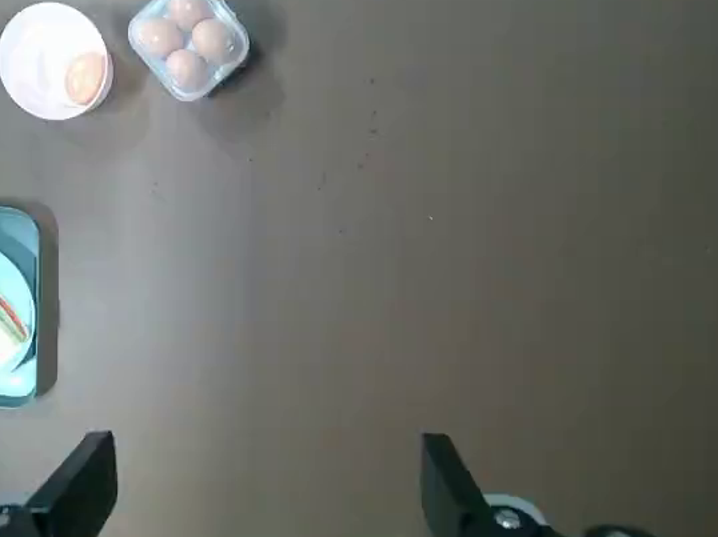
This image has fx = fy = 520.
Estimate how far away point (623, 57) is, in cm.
56.4
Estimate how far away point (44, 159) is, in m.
0.60
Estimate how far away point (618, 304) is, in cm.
60.5
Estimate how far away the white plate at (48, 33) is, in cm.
53.8
